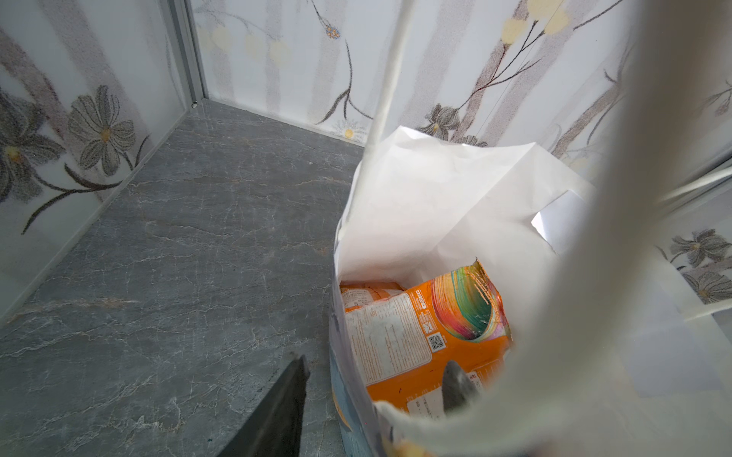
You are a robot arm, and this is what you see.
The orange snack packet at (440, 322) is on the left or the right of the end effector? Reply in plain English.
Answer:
Compared with the jaws, the orange snack packet at (440, 322) is off to the right.
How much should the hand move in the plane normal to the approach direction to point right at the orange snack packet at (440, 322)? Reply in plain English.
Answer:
In the gripper frame, pointing the fingers straight at the orange snack packet at (440, 322) calls for a shift of 58 mm right and 75 mm down.
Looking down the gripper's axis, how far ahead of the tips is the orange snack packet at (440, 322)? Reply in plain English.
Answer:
Depth-wise, along the approach, the orange snack packet at (440, 322) lies in front of the fingers by 94 mm.
